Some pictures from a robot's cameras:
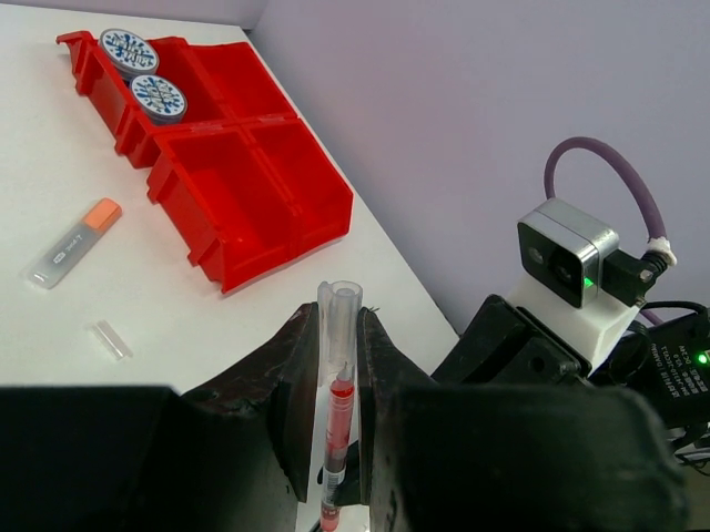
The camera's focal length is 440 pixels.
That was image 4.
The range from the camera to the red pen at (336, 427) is 6.8 in.
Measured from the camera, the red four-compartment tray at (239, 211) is 23.0 in away.
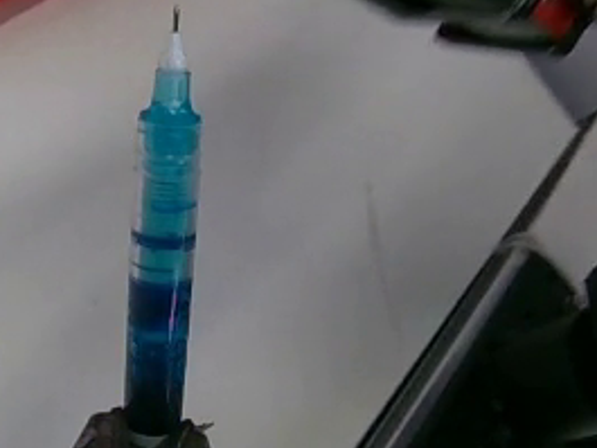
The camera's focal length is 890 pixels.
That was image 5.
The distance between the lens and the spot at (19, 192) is 14.7 in.
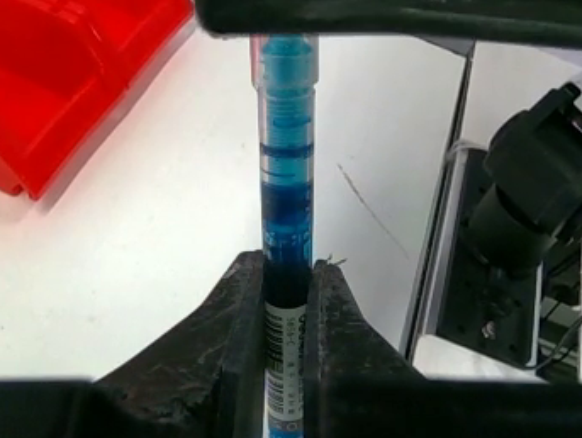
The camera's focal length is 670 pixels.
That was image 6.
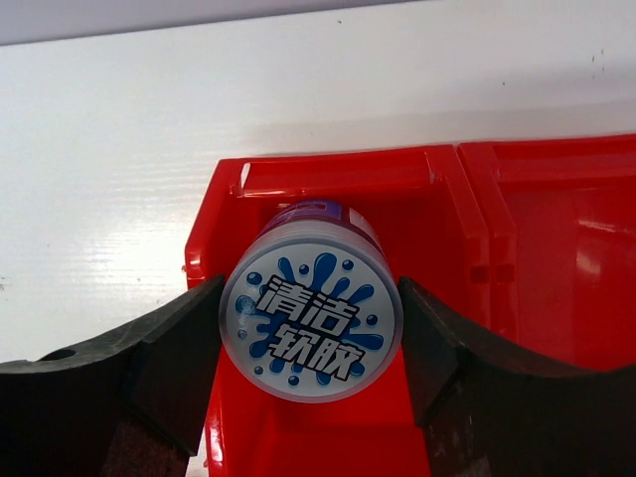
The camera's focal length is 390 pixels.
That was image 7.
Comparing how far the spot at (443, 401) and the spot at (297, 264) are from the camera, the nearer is the spot at (443, 401).
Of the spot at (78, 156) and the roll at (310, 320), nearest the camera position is the roll at (310, 320).
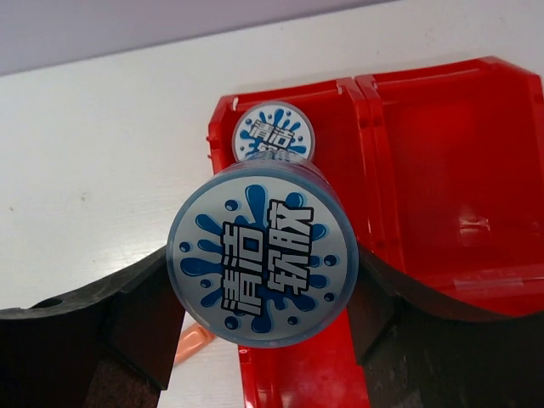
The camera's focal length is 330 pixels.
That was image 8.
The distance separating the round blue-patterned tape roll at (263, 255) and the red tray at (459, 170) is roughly 10.2 in.
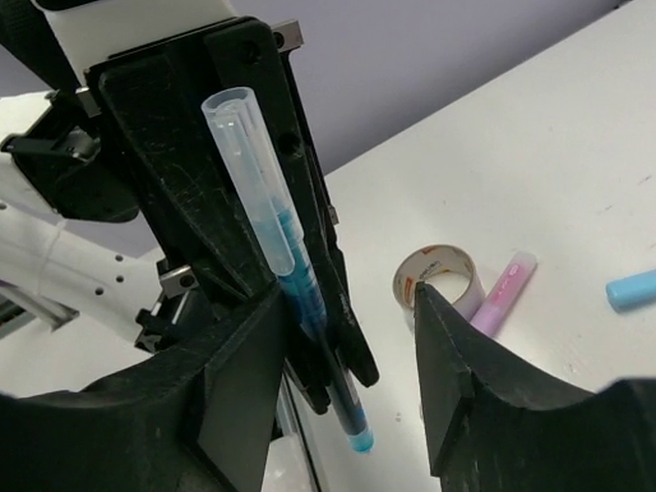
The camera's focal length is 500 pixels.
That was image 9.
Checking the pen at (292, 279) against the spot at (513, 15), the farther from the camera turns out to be the spot at (513, 15).
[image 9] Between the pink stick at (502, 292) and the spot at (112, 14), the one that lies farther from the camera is the pink stick at (502, 292).
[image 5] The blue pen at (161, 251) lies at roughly 5.1 in from the camera.
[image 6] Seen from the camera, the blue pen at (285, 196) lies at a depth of 4.8 in.
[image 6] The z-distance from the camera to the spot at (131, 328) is 16.8 in.
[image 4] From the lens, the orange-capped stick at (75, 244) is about 16.6 in away.
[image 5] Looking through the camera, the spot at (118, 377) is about 14.4 in away.
